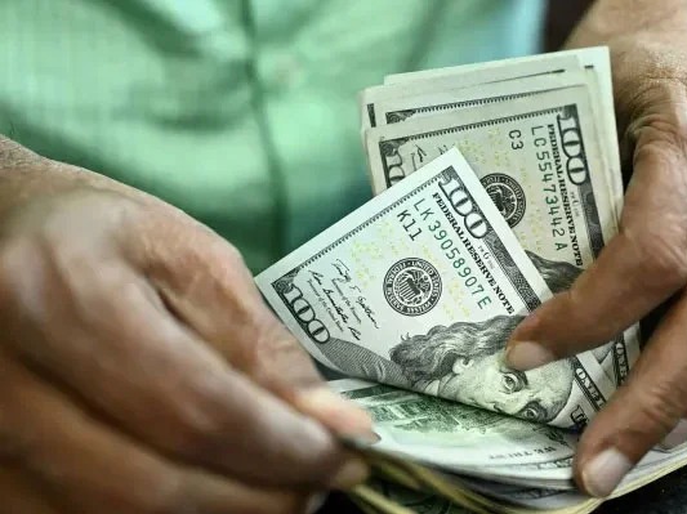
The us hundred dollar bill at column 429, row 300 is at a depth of 41.8 cm.
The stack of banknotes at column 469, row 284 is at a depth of 42.0 cm.
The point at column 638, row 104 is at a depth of 43.1 cm.
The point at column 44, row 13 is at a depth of 41.3 cm.
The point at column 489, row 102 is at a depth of 42.3 cm.
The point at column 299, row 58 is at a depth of 44.3 cm.
